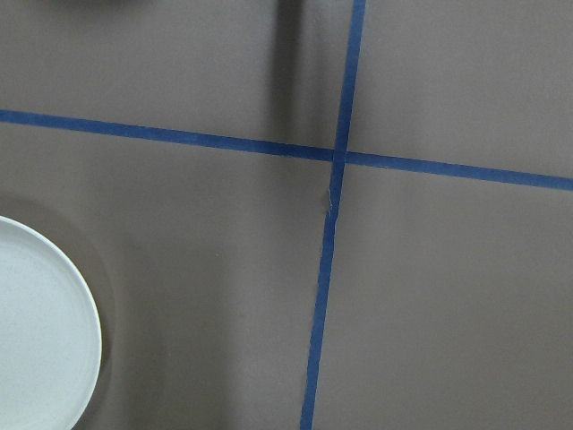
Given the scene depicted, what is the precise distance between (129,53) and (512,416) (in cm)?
43.1

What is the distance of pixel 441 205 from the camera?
0.334 meters

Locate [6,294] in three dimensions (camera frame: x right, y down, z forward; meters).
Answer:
(-0.223, 0.064, 0.327)

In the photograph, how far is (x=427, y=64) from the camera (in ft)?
1.074

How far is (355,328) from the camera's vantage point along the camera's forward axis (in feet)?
1.112

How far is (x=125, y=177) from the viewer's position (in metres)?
0.329

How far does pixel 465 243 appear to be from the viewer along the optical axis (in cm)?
33.6

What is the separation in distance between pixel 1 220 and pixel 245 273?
18.9cm

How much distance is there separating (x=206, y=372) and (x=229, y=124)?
20.3 cm

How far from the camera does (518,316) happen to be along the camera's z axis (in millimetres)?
341

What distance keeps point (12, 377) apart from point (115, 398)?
3.24 inches

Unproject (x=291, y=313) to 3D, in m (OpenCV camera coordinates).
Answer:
(0.004, 0.082, 0.337)

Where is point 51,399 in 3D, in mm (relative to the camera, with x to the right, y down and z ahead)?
(-189, 149, 330)

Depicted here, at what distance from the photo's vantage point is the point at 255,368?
1.114ft

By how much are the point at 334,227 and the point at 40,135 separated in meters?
0.244

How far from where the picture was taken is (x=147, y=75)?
32.4cm

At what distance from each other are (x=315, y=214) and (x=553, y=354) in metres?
0.232

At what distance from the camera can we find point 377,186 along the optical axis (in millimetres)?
332
